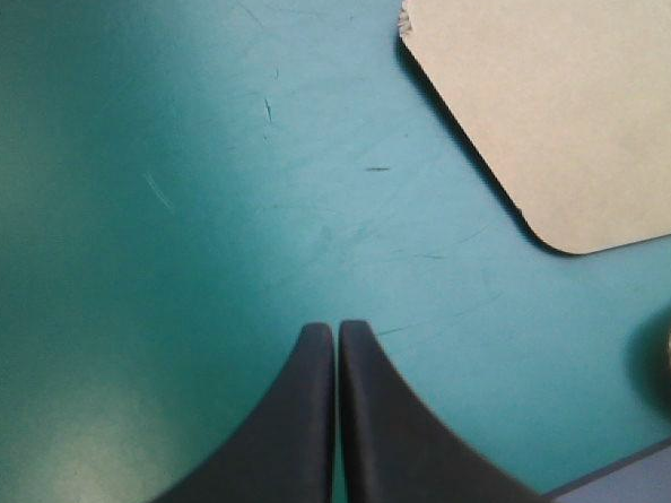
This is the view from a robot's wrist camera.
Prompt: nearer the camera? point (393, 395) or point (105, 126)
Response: Point (393, 395)

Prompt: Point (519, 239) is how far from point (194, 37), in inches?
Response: About 6 inches

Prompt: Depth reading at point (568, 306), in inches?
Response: About 8 inches

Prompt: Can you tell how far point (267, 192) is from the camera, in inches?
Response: About 9 inches

